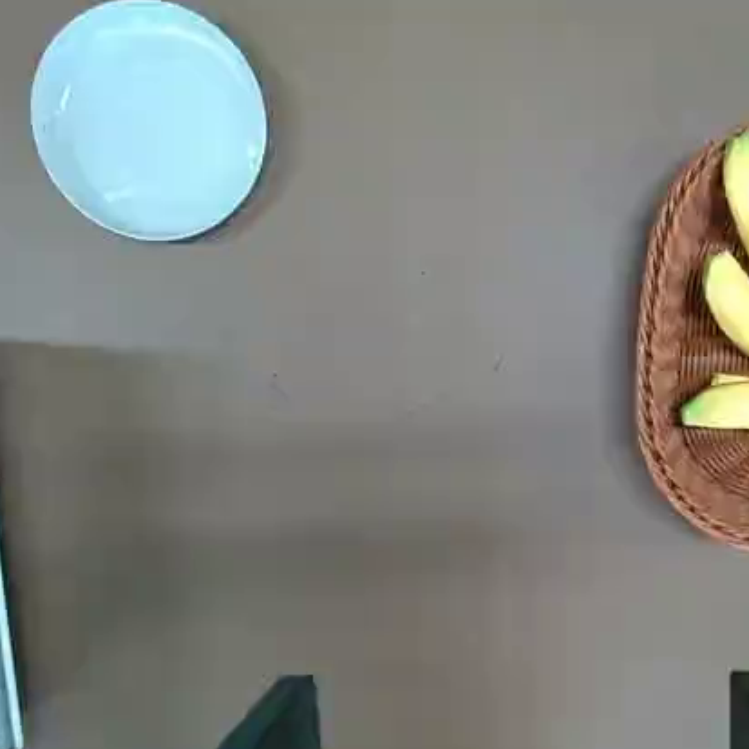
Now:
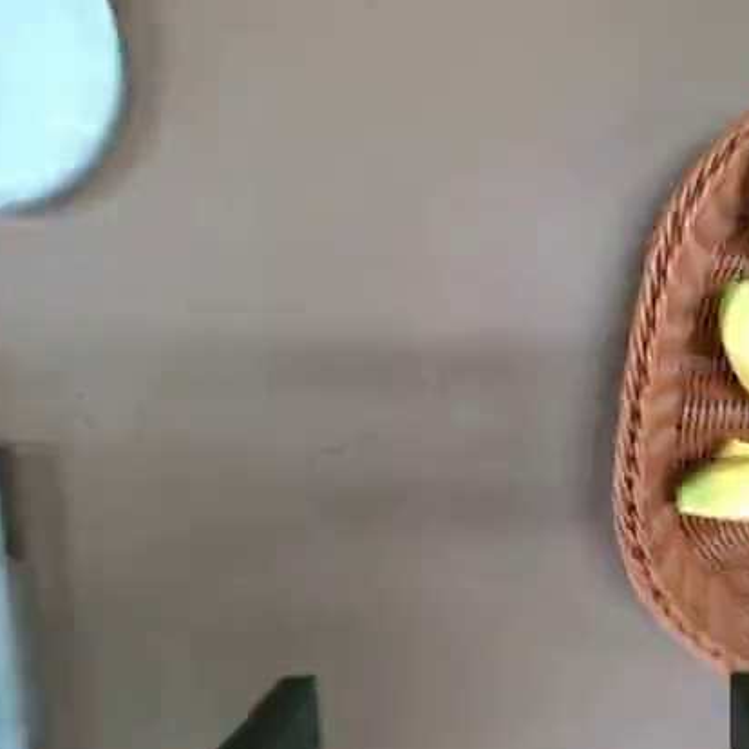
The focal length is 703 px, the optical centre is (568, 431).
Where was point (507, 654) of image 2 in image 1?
[559, 557]
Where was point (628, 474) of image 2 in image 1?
[646, 399]
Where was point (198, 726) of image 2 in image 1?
[320, 631]
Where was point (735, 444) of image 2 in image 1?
[721, 376]
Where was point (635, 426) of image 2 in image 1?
[649, 363]
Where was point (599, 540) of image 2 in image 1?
[627, 461]
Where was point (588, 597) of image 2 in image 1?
[619, 508]
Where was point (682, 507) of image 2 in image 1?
[685, 422]
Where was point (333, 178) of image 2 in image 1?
[417, 203]
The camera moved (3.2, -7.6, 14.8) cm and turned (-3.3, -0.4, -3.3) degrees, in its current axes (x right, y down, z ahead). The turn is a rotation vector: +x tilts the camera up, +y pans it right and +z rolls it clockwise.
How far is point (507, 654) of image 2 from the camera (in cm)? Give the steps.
Same point in image 1: (559, 557)
Lens distortion: small
Without the rotation = (559, 557) rotated by (3.3, 0.4, 3.3) degrees = (558, 515)
Disparity in y = 515 - 654 = -139 px
Pixels from centre = 515 - 431 = 84 px
Depth = (focal length · move down - pixels from centre · move ahead) / disparity = (703 · (-7.6) - 84 · 14.8) / (-139) = (-5342.8 - 1243.2) / (-139) = -6586 / (-139) = 47.4 cm
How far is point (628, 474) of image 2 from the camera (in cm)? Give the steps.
Same point in image 1: (646, 399)
Lens distortion: small
Without the rotation = (646, 399) rotated by (3.3, 0.4, 3.3) degrees = (654, 363)
Disparity in y = 363 - 474 = -111 px
Pixels from centre = 363 - 431 = -68 px
Depth = (focal length · move down - pixels from centre · move ahead) / disparity = (703 · (-7.6) - (-68) · 14.8) / (-111) = (-5342.8 - (-1006.4)) / (-111) = -4336.4 / (-111) = 39.1 cm
